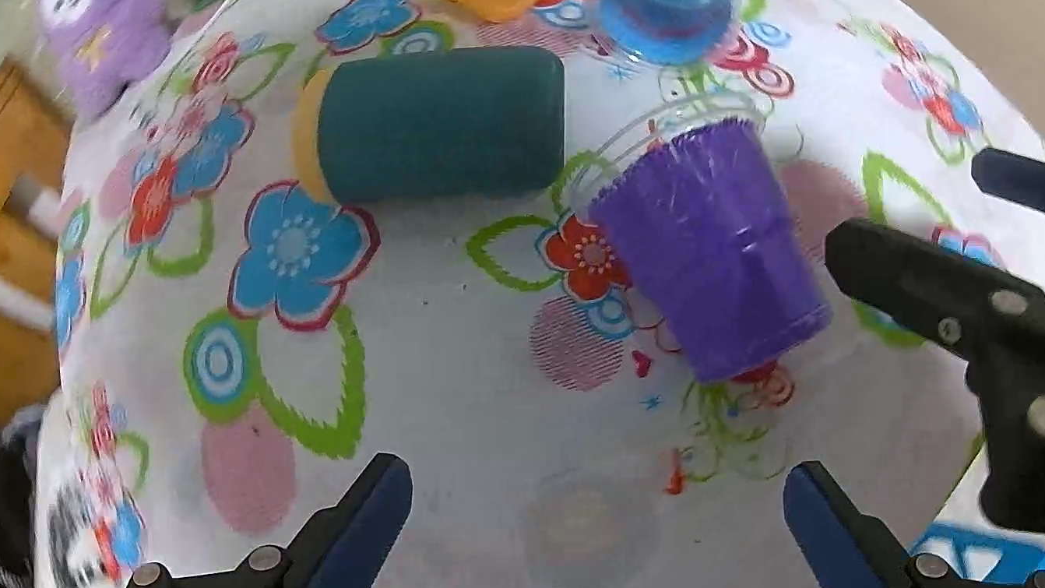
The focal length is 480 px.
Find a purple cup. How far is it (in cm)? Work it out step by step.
Pixel: (695, 218)
Edge pixels: (658, 138), (756, 367)
Size in pixels = sqrt((756 - 658)^2 + (367 - 138)^2) = 249 px
Physical size: about 7.4 cm
Distance = focal length * physical size / size in pixels = 480 * 7.4 / 249 = 14.3 cm
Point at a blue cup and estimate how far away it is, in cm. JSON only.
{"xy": [665, 1], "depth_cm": 21.9}
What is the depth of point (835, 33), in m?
0.258
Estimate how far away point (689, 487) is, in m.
0.168
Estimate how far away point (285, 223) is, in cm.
19.9
